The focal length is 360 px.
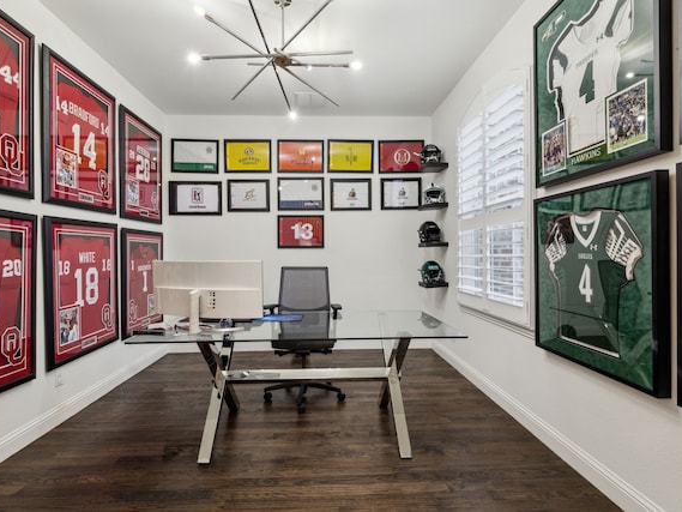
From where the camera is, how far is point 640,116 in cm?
164

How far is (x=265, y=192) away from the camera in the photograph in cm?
448

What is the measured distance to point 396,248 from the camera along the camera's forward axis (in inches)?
182

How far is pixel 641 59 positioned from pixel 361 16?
1.72 m

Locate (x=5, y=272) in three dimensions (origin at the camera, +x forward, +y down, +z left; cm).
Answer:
(208, 10, 198)

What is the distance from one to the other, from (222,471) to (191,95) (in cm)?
359

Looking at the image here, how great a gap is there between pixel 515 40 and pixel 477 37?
1.16 ft

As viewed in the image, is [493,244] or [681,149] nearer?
[681,149]

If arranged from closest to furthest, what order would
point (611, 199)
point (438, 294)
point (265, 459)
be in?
point (611, 199) → point (265, 459) → point (438, 294)

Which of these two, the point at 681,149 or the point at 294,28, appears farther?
the point at 294,28

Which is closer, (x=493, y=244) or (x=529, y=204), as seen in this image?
(x=529, y=204)

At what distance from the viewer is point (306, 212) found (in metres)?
4.52

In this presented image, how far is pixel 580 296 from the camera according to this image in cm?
202

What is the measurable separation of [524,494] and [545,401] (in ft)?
2.19

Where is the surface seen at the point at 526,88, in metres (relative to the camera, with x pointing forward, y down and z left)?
(2.52, -1.15, -1.27)

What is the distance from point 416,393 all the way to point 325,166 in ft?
9.26

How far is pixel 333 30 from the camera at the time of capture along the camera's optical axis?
2.72m

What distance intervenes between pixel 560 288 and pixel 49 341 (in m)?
3.32

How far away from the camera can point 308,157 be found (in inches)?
178

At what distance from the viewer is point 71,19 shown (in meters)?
2.56

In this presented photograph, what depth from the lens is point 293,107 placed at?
413cm

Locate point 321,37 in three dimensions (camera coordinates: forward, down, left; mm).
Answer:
(2798, -1685, 150)

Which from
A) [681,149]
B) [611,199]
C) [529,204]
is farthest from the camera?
[529,204]
